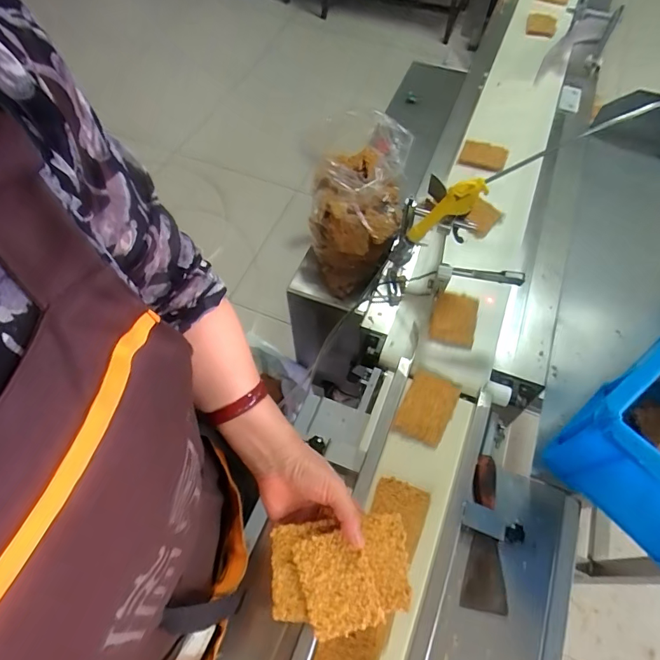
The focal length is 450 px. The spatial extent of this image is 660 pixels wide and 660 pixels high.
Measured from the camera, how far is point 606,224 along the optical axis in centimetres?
119.1

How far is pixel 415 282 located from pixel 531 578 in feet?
1.403

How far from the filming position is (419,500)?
1.896ft

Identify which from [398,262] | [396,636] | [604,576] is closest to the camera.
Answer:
[396,636]

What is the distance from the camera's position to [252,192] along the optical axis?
175.4 centimetres

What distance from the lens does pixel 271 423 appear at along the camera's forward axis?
456 millimetres

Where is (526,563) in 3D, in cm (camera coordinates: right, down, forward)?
(24.1, 28.6, 55.4)

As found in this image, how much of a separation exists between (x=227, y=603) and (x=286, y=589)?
6.5cm

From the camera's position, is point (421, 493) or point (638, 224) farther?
point (638, 224)

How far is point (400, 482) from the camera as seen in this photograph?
58.8cm

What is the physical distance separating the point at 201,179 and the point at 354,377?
3.980 feet

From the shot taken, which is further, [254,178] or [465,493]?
[254,178]

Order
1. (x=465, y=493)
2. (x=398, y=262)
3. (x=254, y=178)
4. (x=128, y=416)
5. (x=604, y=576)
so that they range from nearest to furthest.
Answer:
1. (x=128, y=416)
2. (x=465, y=493)
3. (x=398, y=262)
4. (x=604, y=576)
5. (x=254, y=178)

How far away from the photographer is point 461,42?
1764 mm

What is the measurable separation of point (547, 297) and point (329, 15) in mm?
1539

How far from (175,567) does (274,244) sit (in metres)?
1.545

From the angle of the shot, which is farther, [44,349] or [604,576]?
[604,576]

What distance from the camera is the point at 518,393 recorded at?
0.668m

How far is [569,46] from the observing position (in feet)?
3.661

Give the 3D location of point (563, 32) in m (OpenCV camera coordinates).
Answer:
(0.613, -0.781, 1.187)

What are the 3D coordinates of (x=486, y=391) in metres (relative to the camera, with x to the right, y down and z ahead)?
(0.222, 0.088, 0.642)

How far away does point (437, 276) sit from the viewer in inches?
25.14

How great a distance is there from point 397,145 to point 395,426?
1.522 feet
